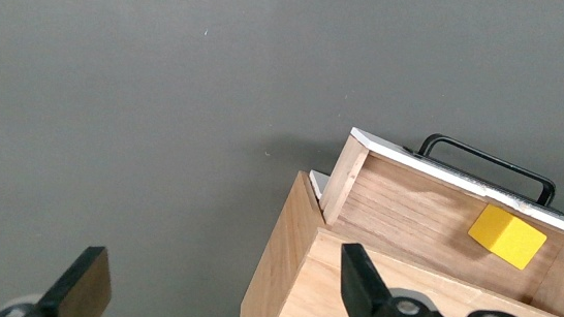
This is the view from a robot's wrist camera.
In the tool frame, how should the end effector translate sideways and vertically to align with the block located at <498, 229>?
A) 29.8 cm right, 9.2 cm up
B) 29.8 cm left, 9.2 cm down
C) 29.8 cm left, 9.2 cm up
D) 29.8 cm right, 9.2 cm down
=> D
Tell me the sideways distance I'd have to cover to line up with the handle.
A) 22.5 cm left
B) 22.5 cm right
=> B
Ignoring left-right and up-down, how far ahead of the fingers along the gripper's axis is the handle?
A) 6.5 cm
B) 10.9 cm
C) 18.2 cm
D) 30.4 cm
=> D
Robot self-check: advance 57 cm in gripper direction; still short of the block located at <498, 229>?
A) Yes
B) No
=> B
